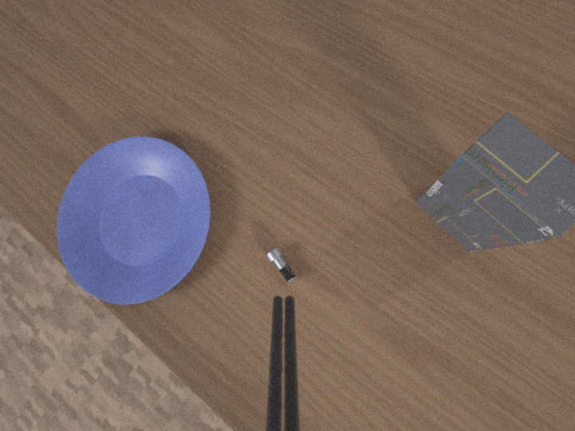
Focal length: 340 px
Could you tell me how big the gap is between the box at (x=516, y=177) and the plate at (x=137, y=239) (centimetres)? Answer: 20
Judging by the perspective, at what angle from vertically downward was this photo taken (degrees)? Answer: 14
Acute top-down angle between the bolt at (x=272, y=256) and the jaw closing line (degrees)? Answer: 55
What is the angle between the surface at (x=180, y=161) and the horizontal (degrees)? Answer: 25
